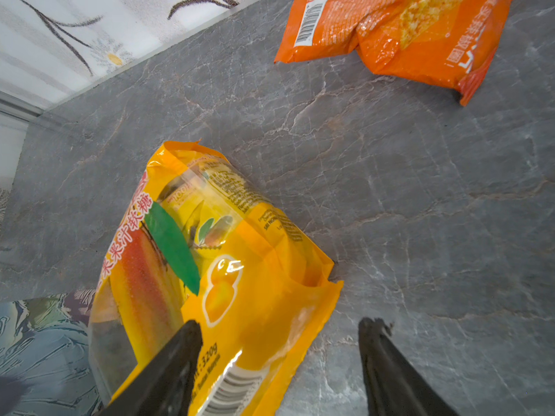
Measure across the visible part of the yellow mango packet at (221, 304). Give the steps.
Actual span ≈ 13.5 cm
Opposite edges: (107, 252), (309, 345)
Apparent span = √((309 - 107)² + (345 - 252)²) = 222 px
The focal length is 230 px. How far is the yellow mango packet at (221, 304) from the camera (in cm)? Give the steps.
Distance from the camera = focal length · actual span / apparent span = 230 · 13.5 / 222 = 14.0 cm
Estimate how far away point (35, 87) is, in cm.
43.6
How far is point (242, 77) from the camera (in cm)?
22.8
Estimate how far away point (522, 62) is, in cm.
12.9
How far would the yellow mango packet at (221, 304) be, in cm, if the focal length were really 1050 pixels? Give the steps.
Distance from the camera = focal length · actual span / apparent span = 1050 · 13.5 / 222 = 63.9 cm
